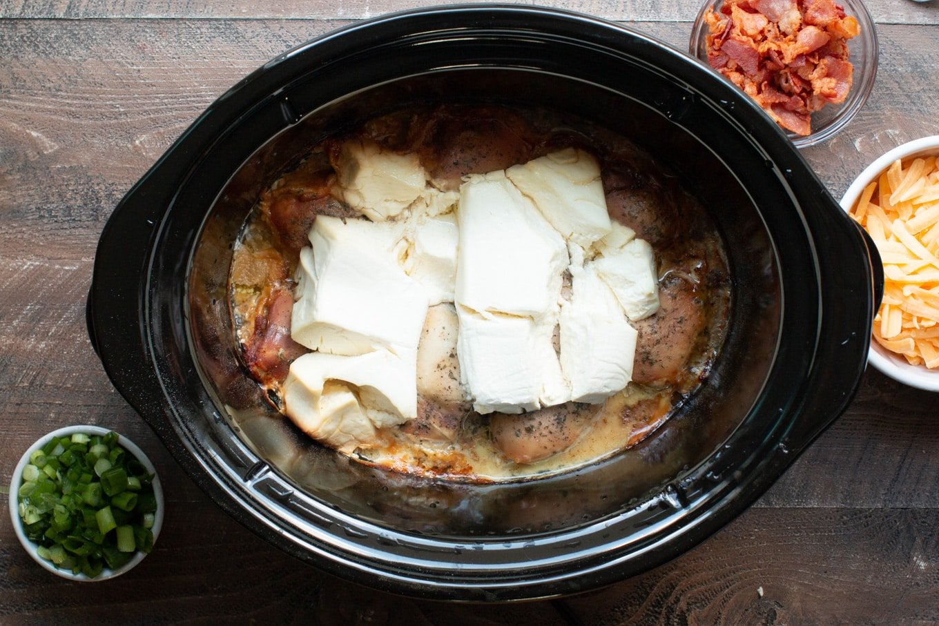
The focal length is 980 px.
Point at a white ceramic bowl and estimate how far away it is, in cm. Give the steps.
Position in the image: (34, 546)
Endpoints: (10, 514), (161, 490)
Size in the image = sqrt((161 - 10)^2 + (514 - 490)^2) = 153 px
Physical size: about 7.7 cm
Depth = focal length * physical size / size in the image = 980 * 7.7 / 153 = 49.3 cm
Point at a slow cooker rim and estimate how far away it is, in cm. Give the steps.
Position in the image: (394, 17)
Endpoints: (304, 45), (772, 473)
Size in the image = sqrt((772 - 304)^2 + (473 - 45)^2) = 634 px
Physical size: about 26.7 cm
Depth = focal length * physical size / size in the image = 980 * 26.7 / 634 = 41.3 cm
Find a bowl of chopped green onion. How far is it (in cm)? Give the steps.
Position in the image: (86, 503)
Endpoints: (38, 441), (135, 563)
Size in the image = sqrt((135 - 38)^2 + (563 - 441)^2) = 156 px
Physical size: about 7.8 cm
Depth = focal length * physical size / size in the image = 980 * 7.8 / 156 = 49.0 cm
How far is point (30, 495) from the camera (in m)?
0.49
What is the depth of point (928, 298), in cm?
48.2
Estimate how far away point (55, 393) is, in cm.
51.3
